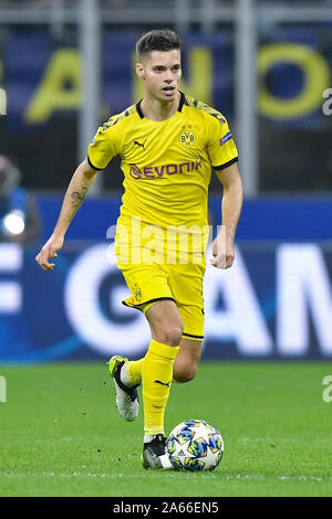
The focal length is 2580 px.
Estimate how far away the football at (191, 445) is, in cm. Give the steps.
Edge pixels: (166, 445), (224, 445)
Actual span ≈ 28.9 cm
Span in pixels = 224 − 166 = 58 px
Depth = focal length × actual span / span in pixels = 2580 × 28.9 / 58 = 1285.6 cm
